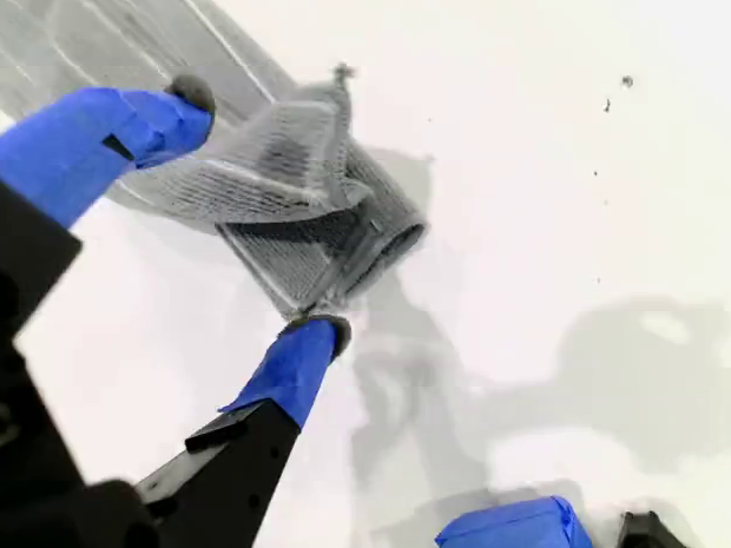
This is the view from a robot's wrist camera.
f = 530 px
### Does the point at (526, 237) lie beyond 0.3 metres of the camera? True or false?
false

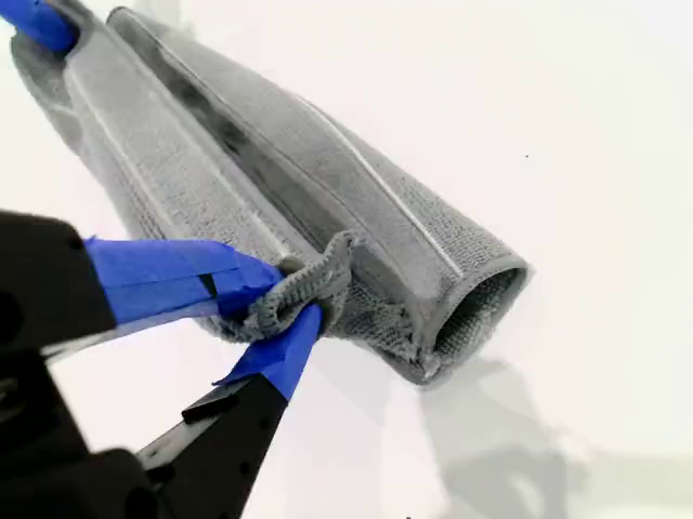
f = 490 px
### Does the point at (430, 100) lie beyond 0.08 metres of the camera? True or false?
true

